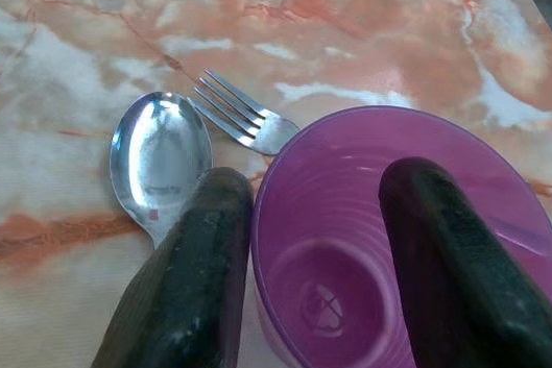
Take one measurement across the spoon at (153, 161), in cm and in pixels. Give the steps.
Real span ≈ 5.4 cm
Edge pixels: (123, 208), (193, 102)
Span in the image = √((193 - 123)² + (208 - 102)²) = 127 px
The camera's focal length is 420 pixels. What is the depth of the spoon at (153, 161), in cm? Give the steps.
Depth = focal length · real span / span in the image = 420 · 5.4 / 127 = 17.9 cm
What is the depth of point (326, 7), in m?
0.256
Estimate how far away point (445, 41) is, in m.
0.260
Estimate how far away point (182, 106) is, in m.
0.178
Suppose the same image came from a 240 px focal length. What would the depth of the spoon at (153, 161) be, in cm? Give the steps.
Depth = focal length · real span / span in the image = 240 · 5.4 / 127 = 10.2 cm
